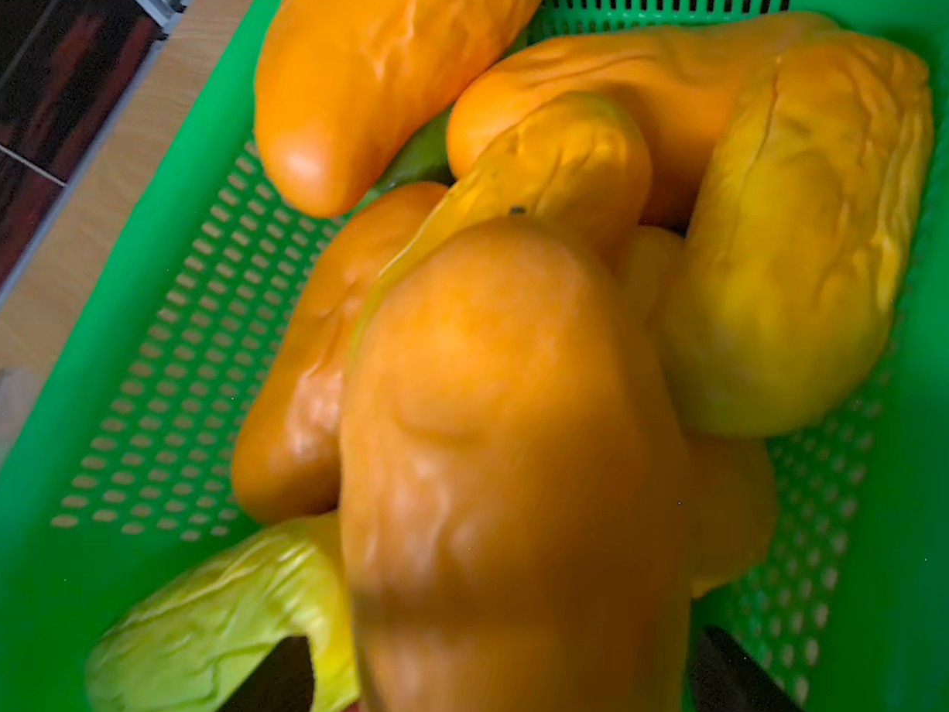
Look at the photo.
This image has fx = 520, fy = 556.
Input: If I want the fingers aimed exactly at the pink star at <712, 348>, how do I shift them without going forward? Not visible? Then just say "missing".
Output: missing
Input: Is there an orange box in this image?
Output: No
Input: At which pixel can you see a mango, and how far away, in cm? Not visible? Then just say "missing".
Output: <507, 506>, 8.4 cm
